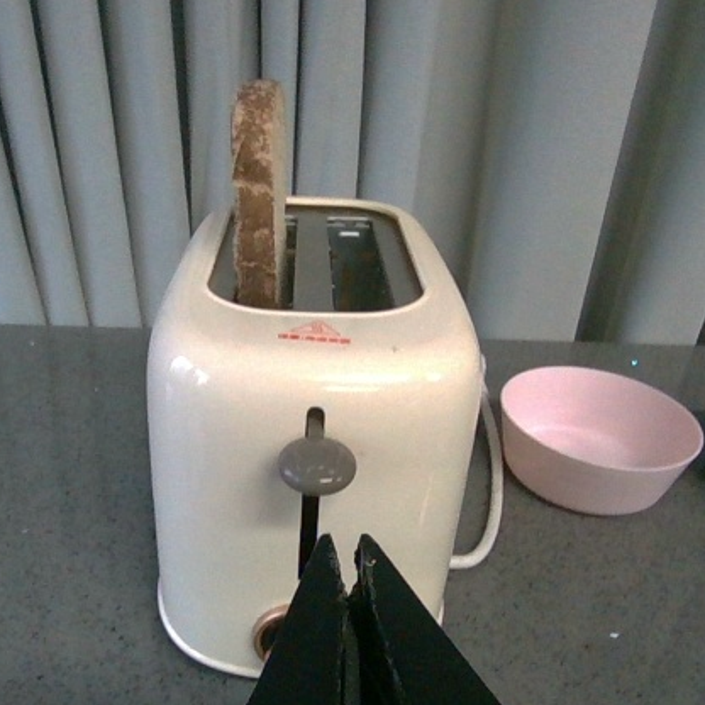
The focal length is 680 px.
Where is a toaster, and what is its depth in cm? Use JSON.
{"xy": [310, 417], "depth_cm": 21.8}
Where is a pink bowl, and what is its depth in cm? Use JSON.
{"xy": [600, 443], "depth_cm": 46.2}
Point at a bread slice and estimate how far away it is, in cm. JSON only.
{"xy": [258, 129], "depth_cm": 27.0}
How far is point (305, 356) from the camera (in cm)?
22.2
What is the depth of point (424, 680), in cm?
6.9
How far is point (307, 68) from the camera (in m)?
0.487
